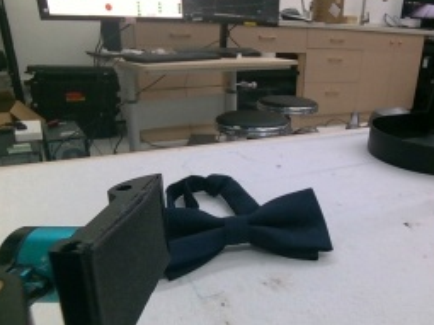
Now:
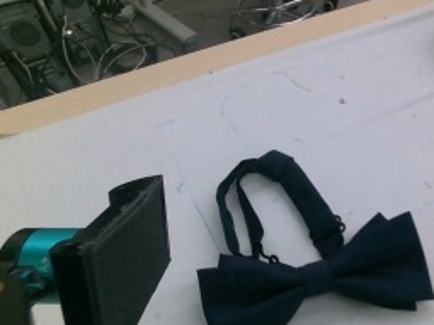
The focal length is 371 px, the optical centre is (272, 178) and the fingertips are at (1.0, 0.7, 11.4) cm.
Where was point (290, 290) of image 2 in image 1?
[213, 229]
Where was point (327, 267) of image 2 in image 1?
[244, 217]
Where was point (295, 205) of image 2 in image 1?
[229, 205]
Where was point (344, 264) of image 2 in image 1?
[258, 216]
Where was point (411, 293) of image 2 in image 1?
[312, 243]
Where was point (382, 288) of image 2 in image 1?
[288, 236]
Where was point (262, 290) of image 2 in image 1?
[191, 228]
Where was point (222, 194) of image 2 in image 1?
[171, 199]
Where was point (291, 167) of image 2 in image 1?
[229, 181]
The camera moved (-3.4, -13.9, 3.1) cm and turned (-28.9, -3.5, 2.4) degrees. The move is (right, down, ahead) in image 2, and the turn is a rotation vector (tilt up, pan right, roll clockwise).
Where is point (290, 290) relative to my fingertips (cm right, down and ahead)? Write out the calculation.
Same point in image 1: (213, 229)
Lens distortion: small
Without the rotation = (213, 229) rotated by (28.9, 3.5, -2.4) degrees = (232, 38)
Parallax in y = 38 - 290 = -252 px
Pixels from centre = 38 - 178 = -140 px
Depth = (focal length * move down - pixels from centre * move ahead) / parallax = (371 * (-13.9) - (-140) * 3.1) / (-252) = (-5156.9 - (-434)) / (-252) = -4722.9 / (-252) = 18.7 cm
Right of the camera = (x - centre x) * depth / focal length = (290 - 272) * 18.7 / 371 = 0.9 cm
Down from the camera = (y - centre y) * depth / focal length = (290 - 178) * 18.7 / 371 = 5.6 cm
From the fingertips = (right, down, depth) - fingertips = (0.9, 5.6, 18.7) - (1.0, 0.7, 11.4) = (-0.1, 4.9, 7.3) cm
Between the fingers? no
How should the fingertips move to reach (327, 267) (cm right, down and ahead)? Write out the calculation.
Same point in image 1: (244, 217)
Lens distortion: small
Without the rotation = (244, 217) rotated by (28.9, 3.5, -2.4) degrees = (263, 22)
Parallax in y = 22 - 267 = -245 px
Pixels from centre = 22 - 178 = -156 px
Depth = (focal length * move down - pixels from centre * move ahead) / parallax = (371 * (-13.9) - (-156) * 3.1) / (-245) = (-5156.9 - (-483.6)) / (-245) = -4673.3 / (-245) = 19.1 cm
Right of the camera = (x - centre x) * depth / focal length = (327 - 272) * 19.1 / 371 = 2.8 cm
Down from the camera = (y - centre y) * depth / focal length = (267 - 178) * 19.1 / 371 = 4.6 cm
From the fingertips = (right, down, depth) - fingertips = (2.8, 4.6, 19.1) - (1.0, 0.7, 11.4) = (1.8, 3.9, 7.7) cm
Between the fingers? no
